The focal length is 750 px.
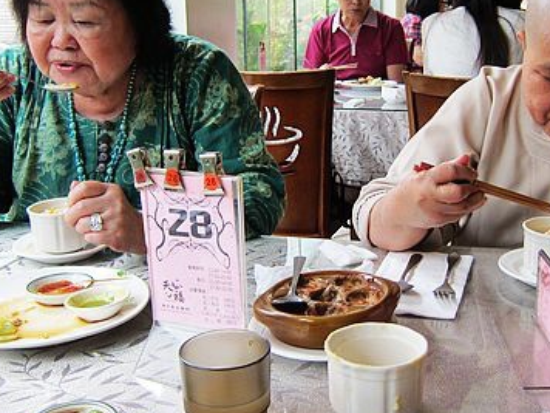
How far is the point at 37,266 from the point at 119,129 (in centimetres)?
40

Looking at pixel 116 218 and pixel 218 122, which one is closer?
pixel 116 218

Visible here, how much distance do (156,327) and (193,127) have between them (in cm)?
65

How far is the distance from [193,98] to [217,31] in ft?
6.25

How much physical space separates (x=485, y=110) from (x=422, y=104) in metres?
1.43

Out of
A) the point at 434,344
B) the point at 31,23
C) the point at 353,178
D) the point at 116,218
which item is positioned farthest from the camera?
the point at 353,178

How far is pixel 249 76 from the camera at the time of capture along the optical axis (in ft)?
9.63

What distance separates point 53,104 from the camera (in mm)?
1657

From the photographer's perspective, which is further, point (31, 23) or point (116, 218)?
point (31, 23)

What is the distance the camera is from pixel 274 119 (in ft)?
9.97

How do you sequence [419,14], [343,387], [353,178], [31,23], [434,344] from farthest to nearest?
[419,14] > [353,178] > [31,23] > [434,344] > [343,387]

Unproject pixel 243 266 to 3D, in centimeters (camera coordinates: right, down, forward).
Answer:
(-4, 8, 100)

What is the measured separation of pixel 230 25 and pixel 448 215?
8.25ft

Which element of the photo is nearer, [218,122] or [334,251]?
[334,251]

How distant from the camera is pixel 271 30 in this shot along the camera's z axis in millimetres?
5138

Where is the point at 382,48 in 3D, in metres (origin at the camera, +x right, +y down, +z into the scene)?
(0.69, -1.02, 4.79)

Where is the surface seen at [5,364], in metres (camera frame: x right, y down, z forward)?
(-0.34, 0.20, 1.01)

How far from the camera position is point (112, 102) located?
1.65 metres

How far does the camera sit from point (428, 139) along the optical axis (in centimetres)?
149

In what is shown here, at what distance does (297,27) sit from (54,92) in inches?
179

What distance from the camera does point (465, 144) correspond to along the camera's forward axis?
1.47 meters

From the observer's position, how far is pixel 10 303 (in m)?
1.18

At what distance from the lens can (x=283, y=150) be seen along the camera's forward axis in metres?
3.13
